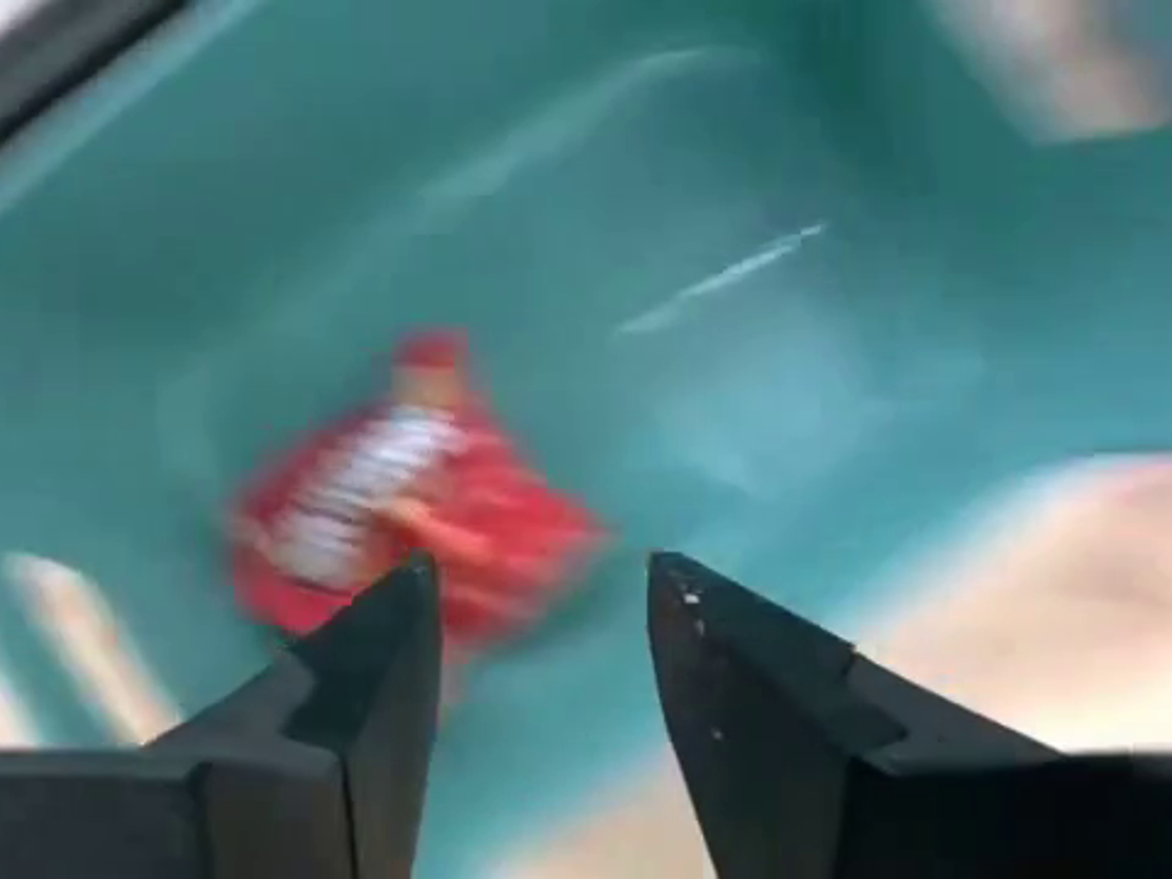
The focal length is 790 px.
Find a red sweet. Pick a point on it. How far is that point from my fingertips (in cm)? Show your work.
Where the fingertips would meet: pixel (549, 585), depth ≈ 11.0 cm
Red sweet: pixel (411, 479), depth ≈ 18.5 cm
Forward = object depth − fingertip depth = 18.5 − 11.0 = 7.5 cm
Right of the fingertips ≈ -2.5 cm
Down from the fingertips ≈ -1.1 cm
Straight-line distance = √(forward² + right² + down²) = √(7.5² + (-2.5)² + (-1.1)²) = 8.0 cm
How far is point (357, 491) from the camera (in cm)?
18.5
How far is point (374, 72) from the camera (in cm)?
16.2
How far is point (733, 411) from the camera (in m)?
0.197
